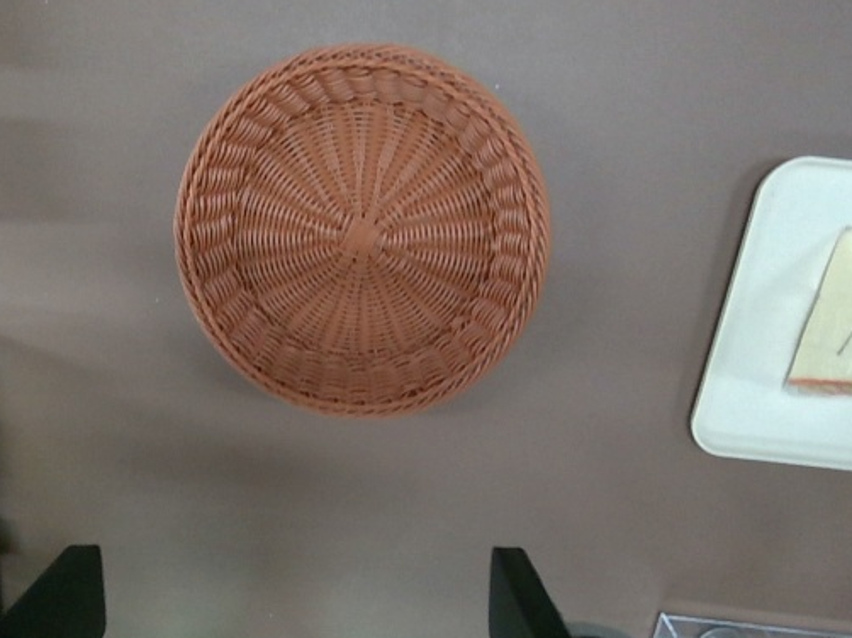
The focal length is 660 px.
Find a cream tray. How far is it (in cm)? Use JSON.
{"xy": [762, 370], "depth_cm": 58.1}
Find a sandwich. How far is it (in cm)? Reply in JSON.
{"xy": [842, 328], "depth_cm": 56.5}
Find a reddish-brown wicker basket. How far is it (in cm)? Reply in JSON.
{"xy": [365, 228], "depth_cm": 55.5}
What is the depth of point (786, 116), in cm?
51.8
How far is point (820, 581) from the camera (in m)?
0.65
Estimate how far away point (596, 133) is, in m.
0.53
